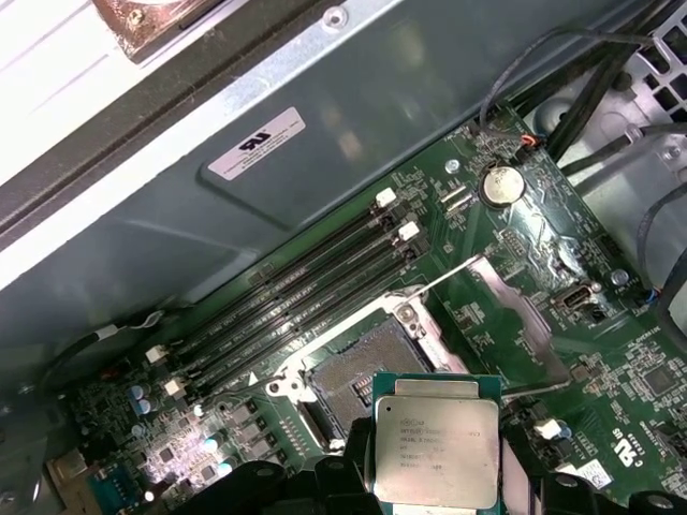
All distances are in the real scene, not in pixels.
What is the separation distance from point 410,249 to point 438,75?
0.087 metres

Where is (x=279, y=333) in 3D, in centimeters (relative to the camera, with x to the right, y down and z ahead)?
(-3.4, 3.7, 23.4)

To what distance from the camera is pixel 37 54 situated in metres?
0.296

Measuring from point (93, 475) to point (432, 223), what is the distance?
0.766 ft

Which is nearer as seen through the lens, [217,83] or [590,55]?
[217,83]

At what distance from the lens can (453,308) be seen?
222 millimetres

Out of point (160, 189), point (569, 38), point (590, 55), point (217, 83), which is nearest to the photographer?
point (217, 83)

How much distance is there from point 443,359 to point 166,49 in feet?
0.852

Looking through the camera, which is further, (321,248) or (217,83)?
(321,248)

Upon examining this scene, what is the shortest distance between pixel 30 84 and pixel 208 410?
26.0 cm

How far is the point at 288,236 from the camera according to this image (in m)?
0.233

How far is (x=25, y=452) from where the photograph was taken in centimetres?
18.9

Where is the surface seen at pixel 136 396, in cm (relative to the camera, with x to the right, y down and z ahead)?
(-11.4, 7.3, 23.5)

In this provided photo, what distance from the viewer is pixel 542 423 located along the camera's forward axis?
7.81 inches

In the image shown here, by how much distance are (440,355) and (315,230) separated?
3.68 inches

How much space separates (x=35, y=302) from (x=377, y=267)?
15.0 centimetres

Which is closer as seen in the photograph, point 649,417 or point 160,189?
point 160,189

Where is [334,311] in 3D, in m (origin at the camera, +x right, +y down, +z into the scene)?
(-0.004, 0.025, 0.230)

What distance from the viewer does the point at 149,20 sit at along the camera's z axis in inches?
10.74

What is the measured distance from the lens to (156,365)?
237 mm

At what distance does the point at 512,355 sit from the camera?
217mm

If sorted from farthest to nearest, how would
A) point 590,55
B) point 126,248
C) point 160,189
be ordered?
1. point 590,55
2. point 126,248
3. point 160,189

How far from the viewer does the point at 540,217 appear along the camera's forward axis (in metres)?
0.218
